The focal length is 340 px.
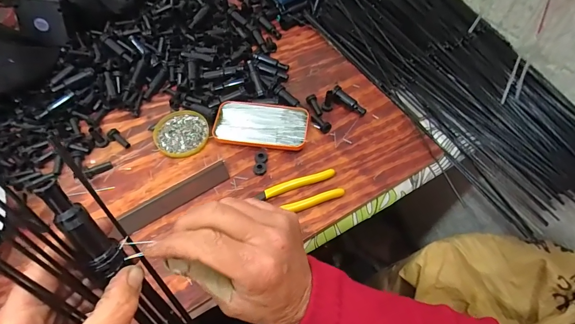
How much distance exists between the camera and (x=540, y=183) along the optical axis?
51.0cm

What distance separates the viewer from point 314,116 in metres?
0.558

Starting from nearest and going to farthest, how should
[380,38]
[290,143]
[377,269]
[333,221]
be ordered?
1. [333,221]
2. [290,143]
3. [380,38]
4. [377,269]

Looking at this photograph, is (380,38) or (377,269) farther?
(377,269)

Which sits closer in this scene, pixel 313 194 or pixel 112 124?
pixel 313 194

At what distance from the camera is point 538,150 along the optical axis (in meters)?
0.518

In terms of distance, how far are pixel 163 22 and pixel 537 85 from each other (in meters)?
0.665

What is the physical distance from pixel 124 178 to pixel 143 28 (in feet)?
0.999

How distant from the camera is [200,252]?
22.3 cm

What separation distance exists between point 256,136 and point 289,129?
0.177 feet

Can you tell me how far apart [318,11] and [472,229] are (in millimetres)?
688

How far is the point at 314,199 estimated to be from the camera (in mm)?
481

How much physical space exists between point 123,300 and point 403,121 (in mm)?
478

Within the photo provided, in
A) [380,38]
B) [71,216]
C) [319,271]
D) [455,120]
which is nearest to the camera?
[71,216]

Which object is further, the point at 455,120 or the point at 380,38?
the point at 380,38

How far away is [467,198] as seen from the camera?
0.838m

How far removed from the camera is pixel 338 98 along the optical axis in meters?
0.579

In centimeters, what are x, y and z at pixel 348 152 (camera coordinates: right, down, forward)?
(9.5, -1.5, 52.7)

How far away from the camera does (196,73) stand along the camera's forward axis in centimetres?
58.5

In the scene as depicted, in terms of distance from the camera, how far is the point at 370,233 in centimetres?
117.2

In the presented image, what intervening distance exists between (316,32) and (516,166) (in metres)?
0.429

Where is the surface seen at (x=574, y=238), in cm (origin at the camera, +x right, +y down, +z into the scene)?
(55.1, 14.7, 65.2)

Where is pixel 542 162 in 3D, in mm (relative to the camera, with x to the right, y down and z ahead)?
(385, 1, 514)
